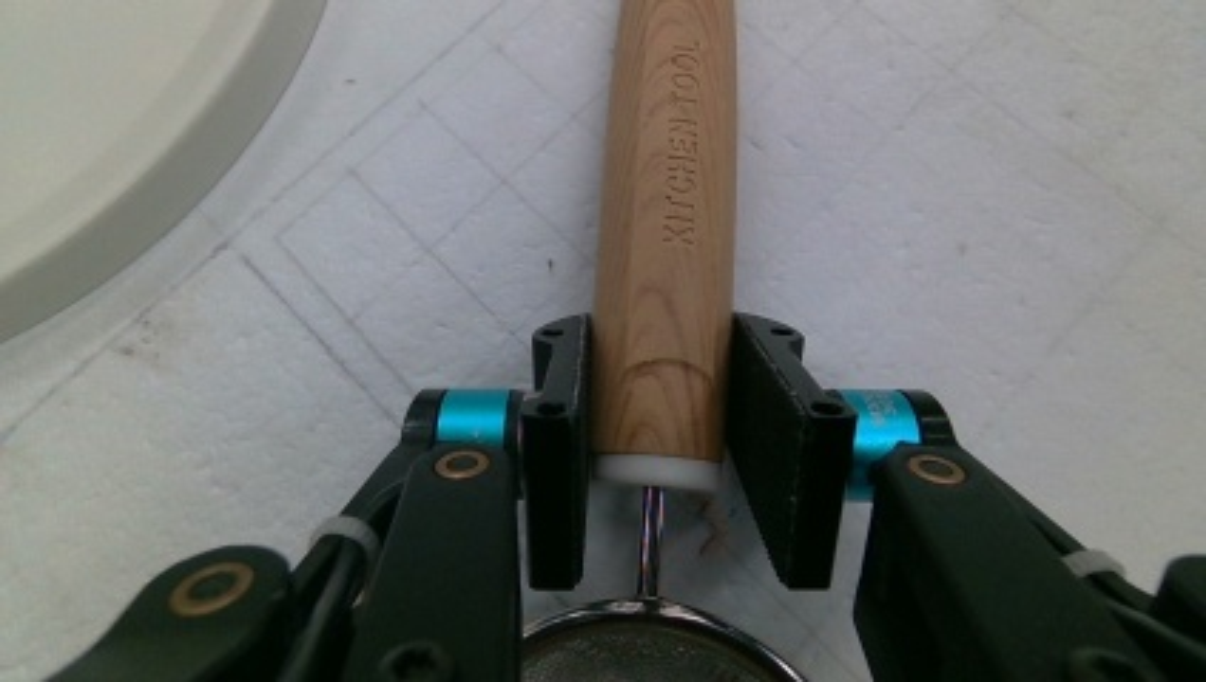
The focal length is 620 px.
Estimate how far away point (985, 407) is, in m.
0.107
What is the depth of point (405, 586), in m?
0.051
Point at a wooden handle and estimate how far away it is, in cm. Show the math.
Pixel: (664, 285)
Edges: (601, 238), (732, 245)
Apparent size = √((732 − 601)² + (245 − 238)²) = 131 px
Physical size ≈ 1.9 cm
Distance = focal length × physical size ÷ apparent size = 620 × 1.9 ÷ 131 = 9.0 cm
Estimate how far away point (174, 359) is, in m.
0.115
